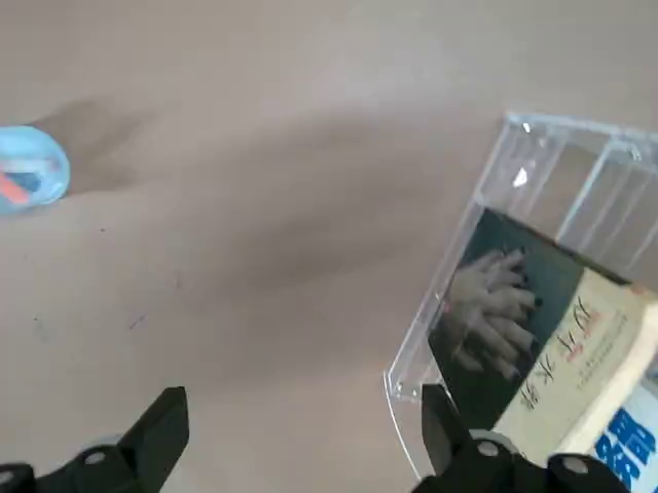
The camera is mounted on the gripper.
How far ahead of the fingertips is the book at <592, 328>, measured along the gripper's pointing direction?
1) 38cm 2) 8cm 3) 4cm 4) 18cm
2
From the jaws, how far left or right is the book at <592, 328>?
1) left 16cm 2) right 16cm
2
